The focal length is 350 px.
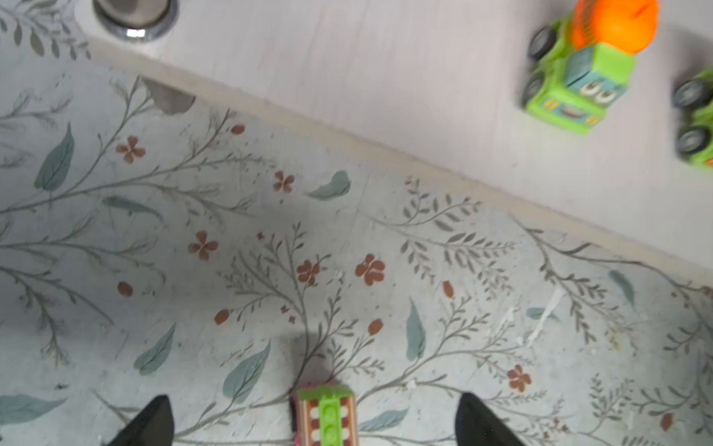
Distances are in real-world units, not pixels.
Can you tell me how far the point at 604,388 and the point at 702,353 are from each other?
8.1 centimetres

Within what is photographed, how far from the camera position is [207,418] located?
0.17 metres

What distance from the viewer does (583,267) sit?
0.801 feet

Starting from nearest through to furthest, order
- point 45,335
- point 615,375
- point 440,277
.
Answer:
point 45,335 < point 440,277 < point 615,375

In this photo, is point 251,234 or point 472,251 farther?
point 472,251

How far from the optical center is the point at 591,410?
22.8cm

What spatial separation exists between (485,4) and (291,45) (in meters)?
0.10

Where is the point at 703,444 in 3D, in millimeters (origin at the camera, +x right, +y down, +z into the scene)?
(211, 127, 247)

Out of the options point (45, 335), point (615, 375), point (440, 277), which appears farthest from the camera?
point (615, 375)

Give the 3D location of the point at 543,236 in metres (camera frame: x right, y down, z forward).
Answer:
(0.116, 0.008, 0.240)

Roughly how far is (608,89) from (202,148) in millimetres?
186

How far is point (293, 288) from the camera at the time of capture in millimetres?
188

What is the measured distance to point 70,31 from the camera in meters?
0.17

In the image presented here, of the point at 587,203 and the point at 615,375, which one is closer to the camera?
the point at 587,203

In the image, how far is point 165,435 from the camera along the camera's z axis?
8.5 centimetres

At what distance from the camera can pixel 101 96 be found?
0.17 metres

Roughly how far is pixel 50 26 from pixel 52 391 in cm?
17.9

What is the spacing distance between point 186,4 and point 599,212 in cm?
19.4

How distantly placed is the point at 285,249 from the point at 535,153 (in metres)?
0.13

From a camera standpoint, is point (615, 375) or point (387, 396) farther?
point (615, 375)

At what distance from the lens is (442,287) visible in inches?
8.40

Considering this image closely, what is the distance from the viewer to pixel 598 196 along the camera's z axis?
6.73 inches

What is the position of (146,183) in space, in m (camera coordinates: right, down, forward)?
(-0.112, -0.020, 0.173)
